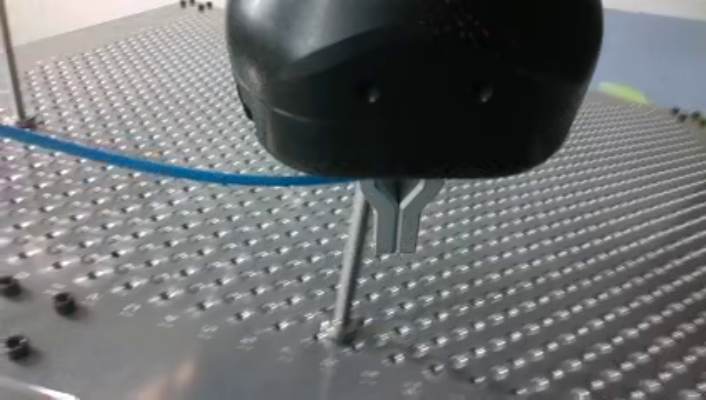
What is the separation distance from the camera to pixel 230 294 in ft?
0.884

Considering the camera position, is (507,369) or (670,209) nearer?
(507,369)

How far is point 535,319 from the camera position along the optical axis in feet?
0.964

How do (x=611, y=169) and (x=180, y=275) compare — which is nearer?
(x=180, y=275)

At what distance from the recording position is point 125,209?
1.049 feet

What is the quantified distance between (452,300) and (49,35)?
1.821 ft

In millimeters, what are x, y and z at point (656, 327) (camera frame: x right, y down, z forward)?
(180, 70, 306)

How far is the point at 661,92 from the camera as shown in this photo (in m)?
0.901

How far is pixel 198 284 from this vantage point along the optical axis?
0.272 meters

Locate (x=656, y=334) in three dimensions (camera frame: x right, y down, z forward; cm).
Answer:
(17.7, 7.3, 30.0)

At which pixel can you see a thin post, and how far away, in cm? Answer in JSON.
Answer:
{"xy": [352, 267], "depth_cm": 23.7}

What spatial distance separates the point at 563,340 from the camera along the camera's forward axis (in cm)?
28.8

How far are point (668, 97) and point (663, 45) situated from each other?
18.5 cm

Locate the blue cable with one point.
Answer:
[167,169]

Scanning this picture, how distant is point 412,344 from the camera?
260mm

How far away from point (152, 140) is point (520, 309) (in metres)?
0.300

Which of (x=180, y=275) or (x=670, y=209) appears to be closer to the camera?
(x=180, y=275)

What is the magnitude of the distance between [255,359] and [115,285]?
0.283ft

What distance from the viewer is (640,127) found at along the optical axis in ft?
2.168
